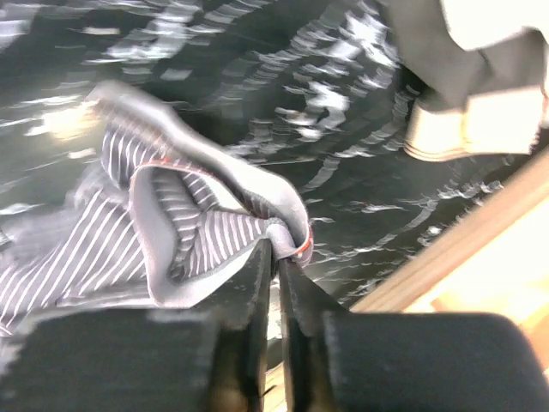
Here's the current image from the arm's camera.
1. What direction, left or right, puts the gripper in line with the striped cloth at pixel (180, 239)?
left
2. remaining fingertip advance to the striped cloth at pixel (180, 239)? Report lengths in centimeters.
5 cm
